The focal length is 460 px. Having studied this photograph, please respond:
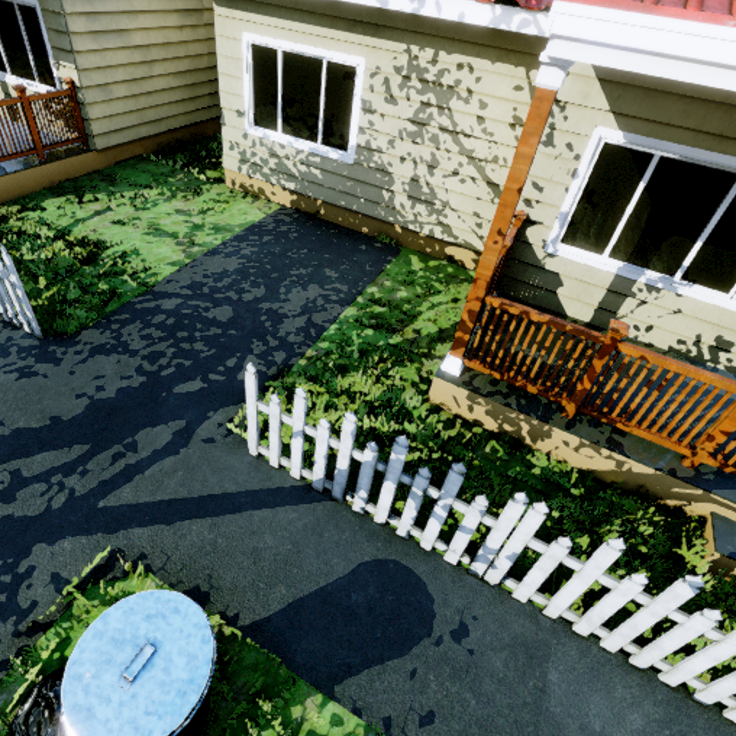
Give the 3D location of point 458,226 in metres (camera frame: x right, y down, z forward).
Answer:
(1.31, -2.07, 6.66)

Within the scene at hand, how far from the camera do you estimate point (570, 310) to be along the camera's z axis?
18.9 ft

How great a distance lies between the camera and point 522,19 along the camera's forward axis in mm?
4567

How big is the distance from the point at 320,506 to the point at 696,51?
155 inches

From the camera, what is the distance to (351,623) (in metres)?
3.41

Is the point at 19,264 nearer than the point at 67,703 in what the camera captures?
No

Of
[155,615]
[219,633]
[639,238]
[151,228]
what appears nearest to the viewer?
[155,615]

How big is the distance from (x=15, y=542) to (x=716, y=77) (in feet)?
18.0

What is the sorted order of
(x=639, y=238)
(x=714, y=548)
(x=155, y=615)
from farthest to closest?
1. (x=639, y=238)
2. (x=714, y=548)
3. (x=155, y=615)

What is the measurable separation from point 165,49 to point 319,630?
31.9 feet

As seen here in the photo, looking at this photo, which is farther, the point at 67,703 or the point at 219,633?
the point at 219,633

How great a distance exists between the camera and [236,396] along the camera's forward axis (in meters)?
4.73

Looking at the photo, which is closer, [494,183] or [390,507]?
[390,507]

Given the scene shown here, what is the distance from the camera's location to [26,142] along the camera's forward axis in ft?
24.8

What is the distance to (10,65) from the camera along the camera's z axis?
751cm

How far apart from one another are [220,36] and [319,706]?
318 inches

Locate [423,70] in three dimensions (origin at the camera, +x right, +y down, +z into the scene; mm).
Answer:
(702, -3775, 5639)

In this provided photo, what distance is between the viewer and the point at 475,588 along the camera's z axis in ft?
12.2

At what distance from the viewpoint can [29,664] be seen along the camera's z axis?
9.73 ft

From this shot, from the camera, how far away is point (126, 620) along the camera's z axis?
2.37 m

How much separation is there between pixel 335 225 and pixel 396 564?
5.47 metres

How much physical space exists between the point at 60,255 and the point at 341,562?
5.46 m

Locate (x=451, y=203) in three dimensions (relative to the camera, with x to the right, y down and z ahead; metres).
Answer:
(1.18, -2.36, 6.51)
